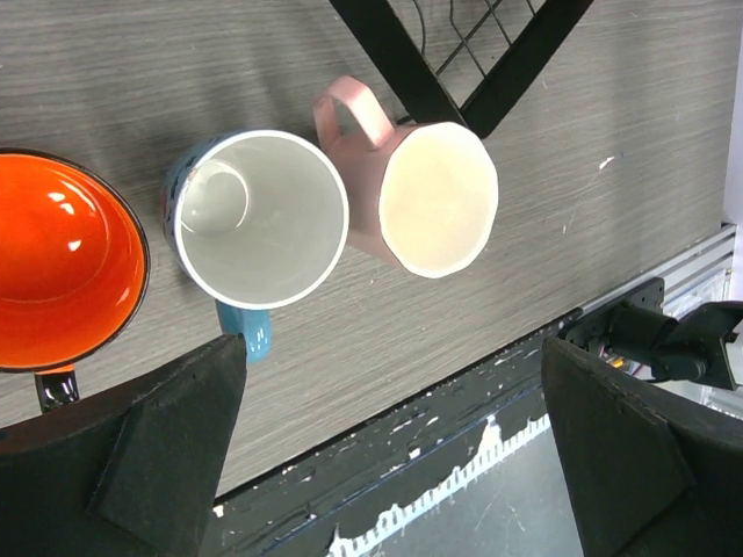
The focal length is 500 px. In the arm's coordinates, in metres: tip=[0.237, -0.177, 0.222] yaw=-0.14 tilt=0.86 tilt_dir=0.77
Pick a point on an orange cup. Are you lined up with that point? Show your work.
Orange cup: pixel (29, 246)
Where the gripper would land if it went straight down: (231, 262)
Gap right in the image ≈ -0.087 m
Gap up in the image ≈ 0.010 m
Image right, in the arm's axes = (cos(yaw), sin(yaw)) = (cos(-0.14), sin(-0.14)) = (0.990, -0.140)
Image up, in the arm's axes = (-sin(yaw), cos(yaw)) = (0.140, 0.990)
Move = gap right × image right + gap up × image up = -0.087 × (0.990, -0.140) + 0.010 × (0.140, 0.990) = (-0.085, 0.022) m
New position = tip + move = (0.237, -0.177) + (-0.085, 0.022) = (0.152, -0.155) m
Distance to move = √((-0.085)² + 0.022²) = 0.088 m
Lined up (within 0.02 m)? 0.088 ≥ 0.02, so no
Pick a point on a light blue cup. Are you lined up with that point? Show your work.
Light blue cup: pixel (254, 205)
Where the gripper would land if it went straight down: (231, 262)
Gap right in the image ≈ 0.033 m
Gap up in the image ≈ 0.025 m
Image right, in the arm's axes = (cos(yaw), sin(yaw)) = (cos(-0.14), sin(-0.14)) = (0.990, -0.140)
Image up, in the arm's axes = (-sin(yaw), cos(yaw)) = (0.140, 0.990)
Move = gap right × image right + gap up × image up = 0.033 × (0.990, -0.140) + 0.025 × (0.140, 0.990) = (0.036, 0.020) m
New position = tip + move = (0.237, -0.177) + (0.036, 0.020) = (0.273, -0.157) m
Distance to move = √(0.036² + 0.020²) = 0.041 m
Lined up (within 0.02 m)? 0.041 ≥ 0.02, so no
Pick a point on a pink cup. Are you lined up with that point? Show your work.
Pink cup: pixel (416, 168)
Where the gripper would land if it went straight down: (231, 262)
Gap right in the image ≈ 0.095 m
Gap up in the image ≈ 0.048 m
Image right, in the arm's axes = (cos(yaw), sin(yaw)) = (cos(-0.14), sin(-0.14)) = (0.990, -0.140)
Image up, in the arm's axes = (-sin(yaw), cos(yaw)) = (0.140, 0.990)
Move = gap right × image right + gap up × image up = 0.095 × (0.990, -0.140) + 0.048 × (0.140, 0.990) = (0.101, 0.034) m
New position = tip + move = (0.237, -0.177) + (0.101, 0.034) = (0.338, -0.143) m
Distance to move = √(0.101² + 0.034²) = 0.107 m
Lined up (within 0.02 m)? 0.107 ≥ 0.02, so no
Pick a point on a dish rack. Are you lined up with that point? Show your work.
Dish rack: pixel (497, 37)
Where the gripper would land if it went straight down: (231, 262)
Gap right in the image ≈ 0.221 m
Gap up in the image ≈ 0.144 m
Image right, in the arm's axes = (cos(yaw), sin(yaw)) = (cos(-0.14), sin(-0.14)) = (0.990, -0.140)
Image up, in the arm's axes = (-sin(yaw), cos(yaw)) = (0.140, 0.990)
Move = gap right × image right + gap up × image up = 0.221 × (0.990, -0.140) + 0.144 × (0.140, 0.990) = (0.239, 0.112) m
New position = tip + move = (0.237, -0.177) + (0.239, 0.112) = (0.476, -0.065) m
Distance to move = √(0.239² + 0.112²) = 0.264 m
Lined up (within 0.02 m)? 0.264 ≥ 0.02, so no
